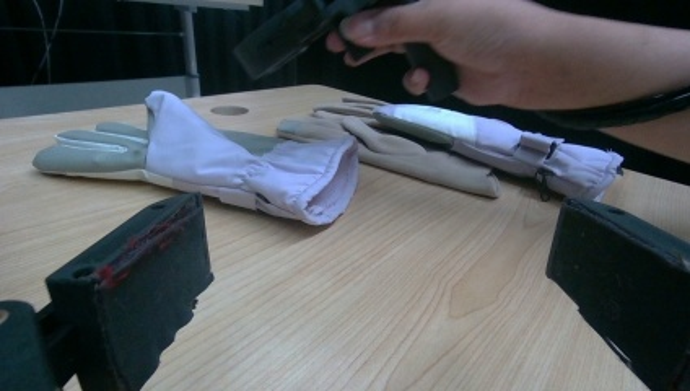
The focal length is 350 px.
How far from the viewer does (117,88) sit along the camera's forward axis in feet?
4.170

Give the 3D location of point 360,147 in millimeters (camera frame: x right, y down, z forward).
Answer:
(16, -49, 361)

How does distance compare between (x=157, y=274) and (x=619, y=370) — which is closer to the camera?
(x=157, y=274)

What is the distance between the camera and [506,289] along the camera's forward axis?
20.4 centimetres

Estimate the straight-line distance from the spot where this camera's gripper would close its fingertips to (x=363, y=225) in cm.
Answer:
13.9

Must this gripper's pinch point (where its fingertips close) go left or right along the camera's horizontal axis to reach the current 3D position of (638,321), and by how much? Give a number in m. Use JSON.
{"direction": "right", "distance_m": 0.046}

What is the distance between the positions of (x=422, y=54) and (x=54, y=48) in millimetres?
1350

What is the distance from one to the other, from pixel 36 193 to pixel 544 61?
1.167 ft

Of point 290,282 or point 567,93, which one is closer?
point 290,282

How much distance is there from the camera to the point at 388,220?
259mm

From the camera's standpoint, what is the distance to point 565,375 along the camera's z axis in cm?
15.5

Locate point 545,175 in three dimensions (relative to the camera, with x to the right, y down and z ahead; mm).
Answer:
(180, -19, 316)

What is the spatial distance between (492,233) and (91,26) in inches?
55.14

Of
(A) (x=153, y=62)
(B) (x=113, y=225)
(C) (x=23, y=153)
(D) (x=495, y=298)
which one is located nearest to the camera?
(D) (x=495, y=298)

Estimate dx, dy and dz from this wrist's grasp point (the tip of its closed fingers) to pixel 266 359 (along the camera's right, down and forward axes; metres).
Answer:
(-0.043, 0.062, 0.035)

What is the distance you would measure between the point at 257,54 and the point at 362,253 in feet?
0.479

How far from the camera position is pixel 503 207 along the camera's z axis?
296 mm

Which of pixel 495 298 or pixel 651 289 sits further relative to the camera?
pixel 495 298

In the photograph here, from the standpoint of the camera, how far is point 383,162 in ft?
1.132

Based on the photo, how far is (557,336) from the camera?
175 mm

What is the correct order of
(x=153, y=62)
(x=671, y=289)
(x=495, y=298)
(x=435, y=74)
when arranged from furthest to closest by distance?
1. (x=153, y=62)
2. (x=435, y=74)
3. (x=495, y=298)
4. (x=671, y=289)

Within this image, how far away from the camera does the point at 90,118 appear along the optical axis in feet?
1.319

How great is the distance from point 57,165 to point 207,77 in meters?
1.301

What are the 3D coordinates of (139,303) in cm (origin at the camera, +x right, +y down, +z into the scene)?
(-3.8, 2.0, 6.4)

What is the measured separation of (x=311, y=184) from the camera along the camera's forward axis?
0.226 meters

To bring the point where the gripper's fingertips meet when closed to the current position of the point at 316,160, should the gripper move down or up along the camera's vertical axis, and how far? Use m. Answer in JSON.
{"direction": "up", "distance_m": 0.032}

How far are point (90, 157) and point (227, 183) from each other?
0.115 m
